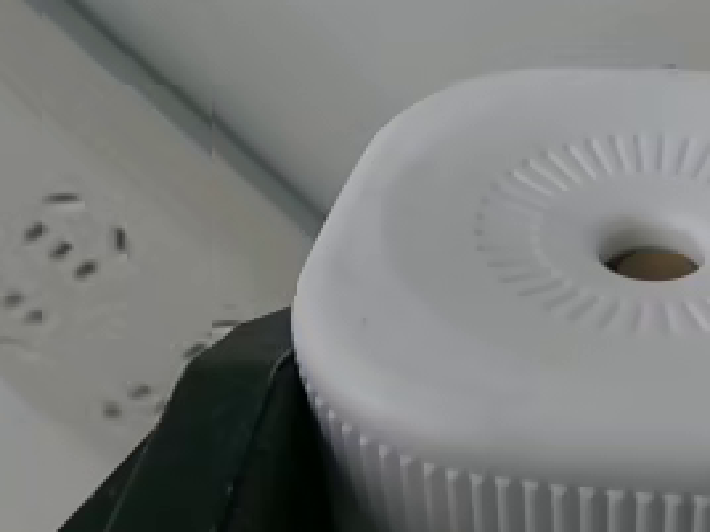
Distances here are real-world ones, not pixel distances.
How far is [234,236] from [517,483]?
18.5 cm

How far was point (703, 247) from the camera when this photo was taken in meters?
0.09

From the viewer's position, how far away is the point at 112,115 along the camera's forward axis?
9.23 inches

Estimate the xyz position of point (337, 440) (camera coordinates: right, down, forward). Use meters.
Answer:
(-0.001, 0.013, 0.076)

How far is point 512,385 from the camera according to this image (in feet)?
0.23

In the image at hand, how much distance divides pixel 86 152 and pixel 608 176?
17.2 centimetres

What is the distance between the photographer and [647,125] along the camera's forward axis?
0.10 m

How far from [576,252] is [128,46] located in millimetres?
182

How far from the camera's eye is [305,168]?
24.7cm

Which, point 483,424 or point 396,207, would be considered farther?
point 396,207

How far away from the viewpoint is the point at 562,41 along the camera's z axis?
0.650 feet

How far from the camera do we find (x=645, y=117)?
9.8 cm

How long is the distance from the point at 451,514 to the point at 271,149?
0.18m

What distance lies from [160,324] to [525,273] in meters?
0.20

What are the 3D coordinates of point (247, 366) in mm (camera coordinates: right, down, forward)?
(-8, 8, 81)

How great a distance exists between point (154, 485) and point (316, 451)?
0.053ft

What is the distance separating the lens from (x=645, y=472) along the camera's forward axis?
6.4cm

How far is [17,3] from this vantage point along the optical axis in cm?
22.3

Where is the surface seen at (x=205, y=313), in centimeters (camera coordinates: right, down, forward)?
(-3.5, 1.1, 26.1)

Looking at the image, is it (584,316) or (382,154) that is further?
(382,154)
